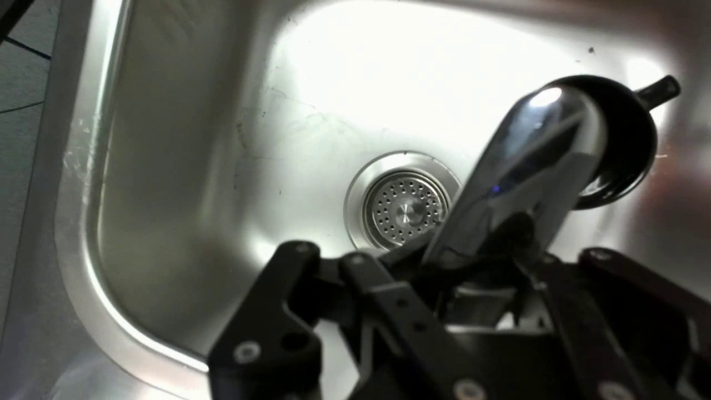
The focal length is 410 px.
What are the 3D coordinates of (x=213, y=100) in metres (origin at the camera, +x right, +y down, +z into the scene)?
(-0.139, -0.096, 0.388)

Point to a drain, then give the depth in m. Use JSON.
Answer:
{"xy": [406, 208], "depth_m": 0.395}

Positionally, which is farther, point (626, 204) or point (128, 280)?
point (626, 204)

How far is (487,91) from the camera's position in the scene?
371 mm

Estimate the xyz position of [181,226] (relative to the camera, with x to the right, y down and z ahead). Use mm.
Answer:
(-163, 24, 377)

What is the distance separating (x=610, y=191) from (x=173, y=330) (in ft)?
1.06

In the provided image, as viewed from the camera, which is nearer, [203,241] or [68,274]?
[68,274]

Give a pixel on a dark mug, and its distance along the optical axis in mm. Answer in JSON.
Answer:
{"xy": [627, 133], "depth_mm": 263}

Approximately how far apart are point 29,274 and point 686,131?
526mm

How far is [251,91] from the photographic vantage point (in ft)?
1.34

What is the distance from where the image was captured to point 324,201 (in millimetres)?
408

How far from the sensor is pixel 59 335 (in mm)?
300

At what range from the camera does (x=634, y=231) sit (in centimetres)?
35.2

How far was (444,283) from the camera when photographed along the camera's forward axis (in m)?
0.10

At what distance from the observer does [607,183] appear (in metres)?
0.27

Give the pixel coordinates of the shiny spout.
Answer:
(533, 149)

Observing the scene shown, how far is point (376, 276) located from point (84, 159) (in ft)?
0.87

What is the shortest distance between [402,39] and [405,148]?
0.333ft

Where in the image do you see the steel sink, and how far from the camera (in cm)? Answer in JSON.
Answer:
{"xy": [83, 221], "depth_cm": 28.7}

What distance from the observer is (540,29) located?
358 mm

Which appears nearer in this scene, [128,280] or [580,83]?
[580,83]
